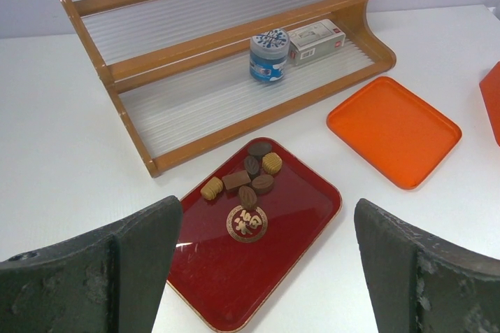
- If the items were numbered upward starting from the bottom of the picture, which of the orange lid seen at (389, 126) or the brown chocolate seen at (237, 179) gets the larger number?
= the orange lid
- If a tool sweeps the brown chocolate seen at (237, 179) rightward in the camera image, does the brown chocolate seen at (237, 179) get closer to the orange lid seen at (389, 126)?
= yes
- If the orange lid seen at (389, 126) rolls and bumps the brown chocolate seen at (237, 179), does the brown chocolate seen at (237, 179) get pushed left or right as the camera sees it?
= left
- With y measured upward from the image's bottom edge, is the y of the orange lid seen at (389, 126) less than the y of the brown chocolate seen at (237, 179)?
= no
